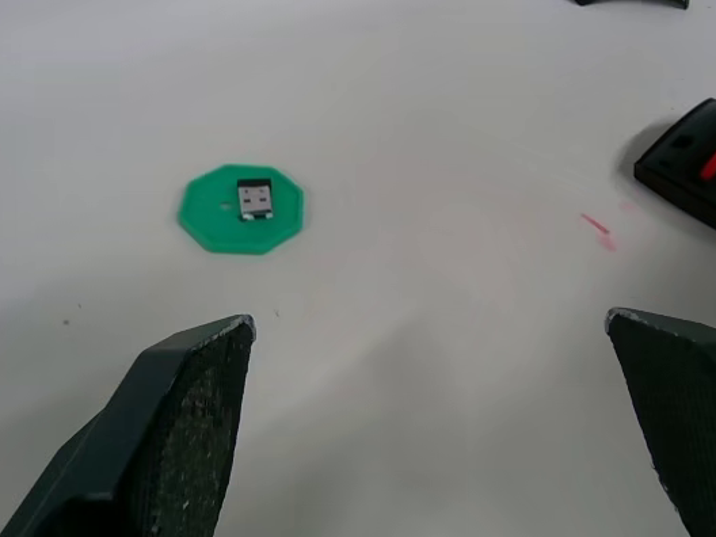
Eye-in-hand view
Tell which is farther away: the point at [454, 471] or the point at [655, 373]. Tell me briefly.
That would be the point at [454, 471].

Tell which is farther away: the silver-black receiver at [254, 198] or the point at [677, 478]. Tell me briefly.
That would be the silver-black receiver at [254, 198].

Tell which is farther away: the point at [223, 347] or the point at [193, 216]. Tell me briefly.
That would be the point at [193, 216].

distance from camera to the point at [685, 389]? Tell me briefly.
75 mm from the camera.

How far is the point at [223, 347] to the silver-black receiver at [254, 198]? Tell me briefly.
The distance is about 129 mm.

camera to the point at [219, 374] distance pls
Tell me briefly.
Approximately 84 mm.

